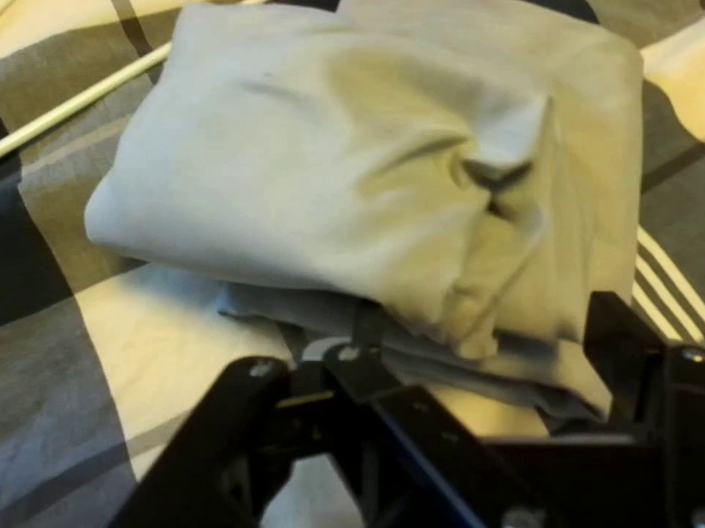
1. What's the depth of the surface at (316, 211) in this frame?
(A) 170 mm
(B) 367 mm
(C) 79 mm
A
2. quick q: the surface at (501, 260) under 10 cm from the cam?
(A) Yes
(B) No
B
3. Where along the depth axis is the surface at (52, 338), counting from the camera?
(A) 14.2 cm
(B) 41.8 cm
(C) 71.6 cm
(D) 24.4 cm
D
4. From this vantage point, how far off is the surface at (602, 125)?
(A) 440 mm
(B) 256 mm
B
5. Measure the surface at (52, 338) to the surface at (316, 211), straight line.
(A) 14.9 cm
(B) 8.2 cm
A
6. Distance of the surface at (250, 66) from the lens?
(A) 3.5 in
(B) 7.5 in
B
